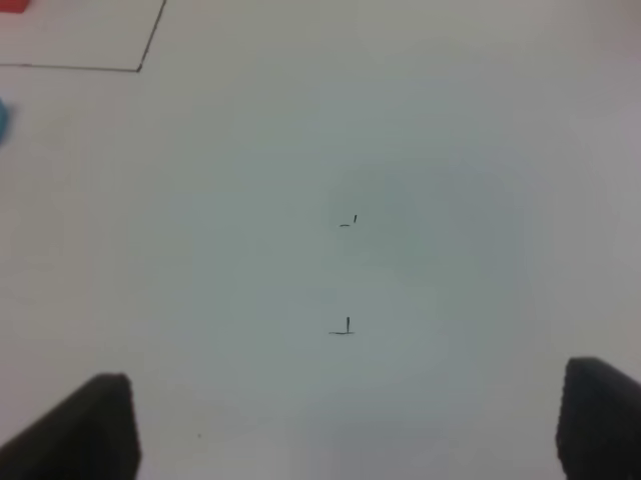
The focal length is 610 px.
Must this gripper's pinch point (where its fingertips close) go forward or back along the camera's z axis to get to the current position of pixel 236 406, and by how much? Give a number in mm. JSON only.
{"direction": "forward", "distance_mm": 241}

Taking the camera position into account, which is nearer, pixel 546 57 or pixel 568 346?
pixel 568 346

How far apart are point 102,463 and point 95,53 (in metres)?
0.501

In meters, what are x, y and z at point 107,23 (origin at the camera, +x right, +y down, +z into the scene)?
(-0.194, -0.197, 0.557)

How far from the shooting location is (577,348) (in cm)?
38.7

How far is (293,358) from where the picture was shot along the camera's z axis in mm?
379

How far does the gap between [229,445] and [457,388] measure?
0.138 meters

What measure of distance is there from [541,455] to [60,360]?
289 mm

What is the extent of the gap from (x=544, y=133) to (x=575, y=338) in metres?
0.183

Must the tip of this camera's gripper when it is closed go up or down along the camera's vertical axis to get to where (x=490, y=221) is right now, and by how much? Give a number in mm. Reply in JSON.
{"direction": "up", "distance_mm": 44}

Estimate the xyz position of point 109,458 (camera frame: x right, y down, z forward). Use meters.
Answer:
(-0.036, 0.037, 0.105)

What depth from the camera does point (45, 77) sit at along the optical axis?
51.4 centimetres

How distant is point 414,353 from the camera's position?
0.383m

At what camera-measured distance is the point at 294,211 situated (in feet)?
1.456

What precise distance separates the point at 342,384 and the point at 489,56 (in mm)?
338

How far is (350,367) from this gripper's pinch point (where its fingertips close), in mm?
261

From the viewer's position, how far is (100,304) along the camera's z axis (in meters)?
0.397

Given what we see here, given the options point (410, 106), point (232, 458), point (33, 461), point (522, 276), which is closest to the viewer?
point (33, 461)

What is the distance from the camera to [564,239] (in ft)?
1.429

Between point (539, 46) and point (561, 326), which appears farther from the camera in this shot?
point (539, 46)

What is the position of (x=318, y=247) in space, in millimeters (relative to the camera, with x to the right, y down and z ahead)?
(-3, 5, 427)

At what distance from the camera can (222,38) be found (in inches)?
21.63

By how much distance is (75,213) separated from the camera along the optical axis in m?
0.437

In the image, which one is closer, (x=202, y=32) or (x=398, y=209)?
(x=398, y=209)

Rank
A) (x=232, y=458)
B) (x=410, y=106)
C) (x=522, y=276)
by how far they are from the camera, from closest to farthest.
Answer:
(x=232, y=458), (x=522, y=276), (x=410, y=106)

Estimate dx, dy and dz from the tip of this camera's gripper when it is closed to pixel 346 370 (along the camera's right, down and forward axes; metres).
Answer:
(0.012, 0.050, 0.255)

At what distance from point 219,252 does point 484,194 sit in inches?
7.86
